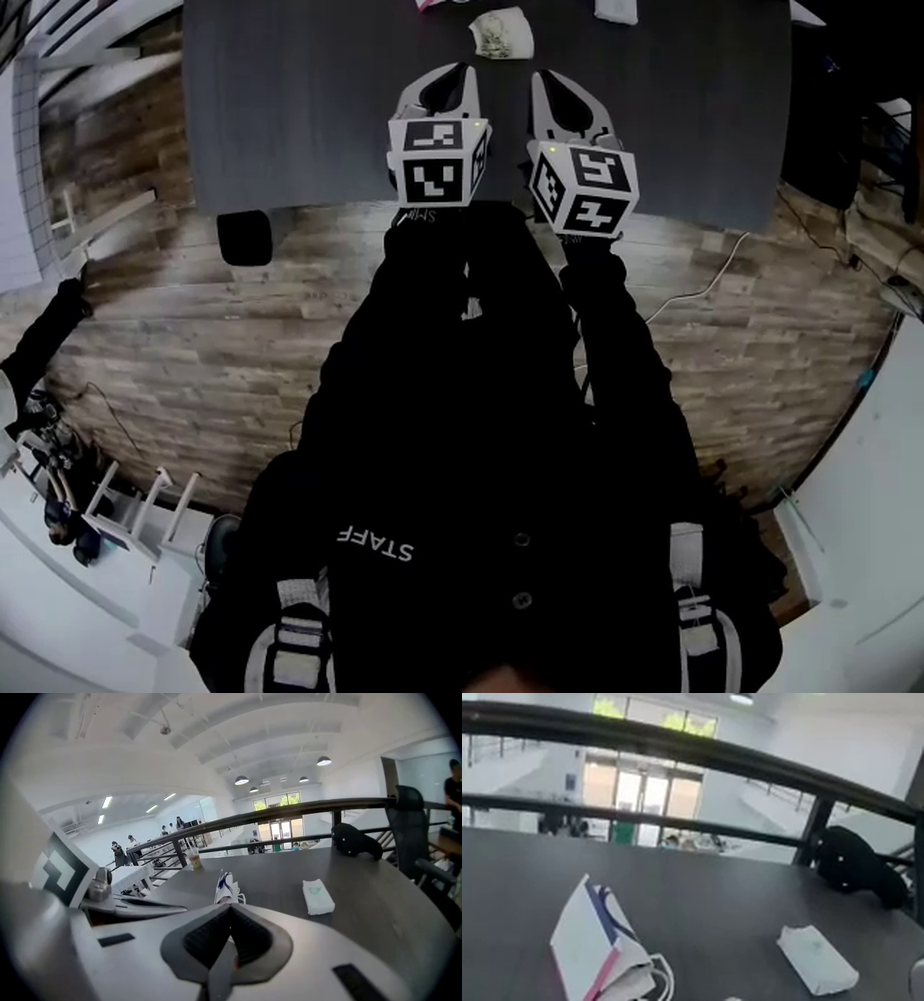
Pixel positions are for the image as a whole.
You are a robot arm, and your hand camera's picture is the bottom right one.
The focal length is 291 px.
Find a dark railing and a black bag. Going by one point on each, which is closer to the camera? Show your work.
Dark railing: at (586, 730), depth ≈ 57.2 cm
Black bag: at (865, 865), depth ≈ 64.7 cm
Depths: 57.2 < 64.7
Closer to the camera: dark railing
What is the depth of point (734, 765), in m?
0.717
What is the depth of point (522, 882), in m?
0.398
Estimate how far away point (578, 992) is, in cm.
23.6
